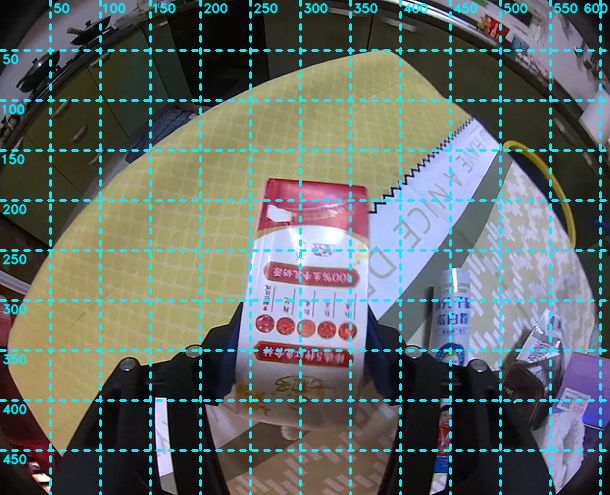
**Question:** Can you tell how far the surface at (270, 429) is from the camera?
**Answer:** about 102 millimetres

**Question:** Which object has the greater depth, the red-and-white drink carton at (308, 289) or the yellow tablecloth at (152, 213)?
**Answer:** the yellow tablecloth

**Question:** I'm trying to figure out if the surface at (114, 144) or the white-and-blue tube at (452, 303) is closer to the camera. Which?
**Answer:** the white-and-blue tube at (452, 303)

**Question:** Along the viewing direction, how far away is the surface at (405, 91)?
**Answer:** about 202 millimetres

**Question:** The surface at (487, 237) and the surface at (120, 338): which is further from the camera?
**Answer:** the surface at (487, 237)

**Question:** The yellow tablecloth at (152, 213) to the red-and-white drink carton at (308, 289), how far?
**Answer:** about 120 millimetres

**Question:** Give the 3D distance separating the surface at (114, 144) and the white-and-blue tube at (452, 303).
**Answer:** about 1693 millimetres

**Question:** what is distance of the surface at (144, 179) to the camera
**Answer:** about 136 millimetres

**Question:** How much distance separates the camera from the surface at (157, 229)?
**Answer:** about 134 millimetres

